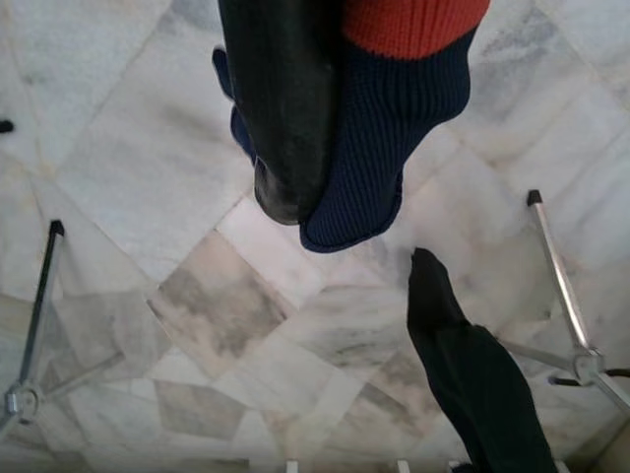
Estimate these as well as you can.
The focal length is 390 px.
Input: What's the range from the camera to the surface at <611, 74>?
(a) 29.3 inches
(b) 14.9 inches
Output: a
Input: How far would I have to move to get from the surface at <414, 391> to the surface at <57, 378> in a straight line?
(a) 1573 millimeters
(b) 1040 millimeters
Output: b
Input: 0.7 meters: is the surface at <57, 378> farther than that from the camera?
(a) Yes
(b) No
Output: a
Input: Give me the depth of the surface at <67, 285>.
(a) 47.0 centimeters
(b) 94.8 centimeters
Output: b
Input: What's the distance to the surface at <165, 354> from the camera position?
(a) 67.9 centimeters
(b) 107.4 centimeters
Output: b
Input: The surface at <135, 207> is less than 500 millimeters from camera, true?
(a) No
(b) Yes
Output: a
